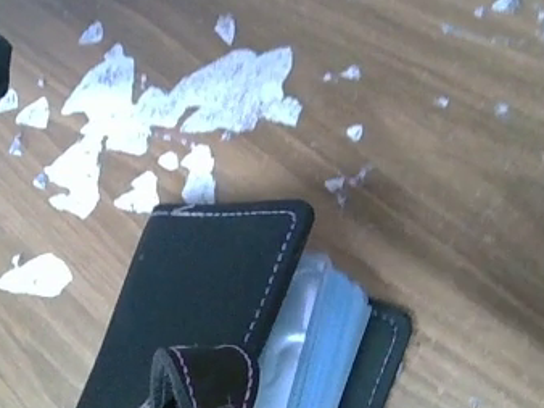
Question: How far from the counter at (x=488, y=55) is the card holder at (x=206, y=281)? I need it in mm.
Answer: 96 mm.

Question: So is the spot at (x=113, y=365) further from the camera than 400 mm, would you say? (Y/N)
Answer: N.

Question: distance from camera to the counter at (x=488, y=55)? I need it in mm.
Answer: 176 mm.

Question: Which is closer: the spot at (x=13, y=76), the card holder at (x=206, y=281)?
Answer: The card holder at (x=206, y=281).

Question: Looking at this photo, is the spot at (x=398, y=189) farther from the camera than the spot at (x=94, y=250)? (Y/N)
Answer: N.

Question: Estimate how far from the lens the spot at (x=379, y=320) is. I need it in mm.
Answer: 172 mm.

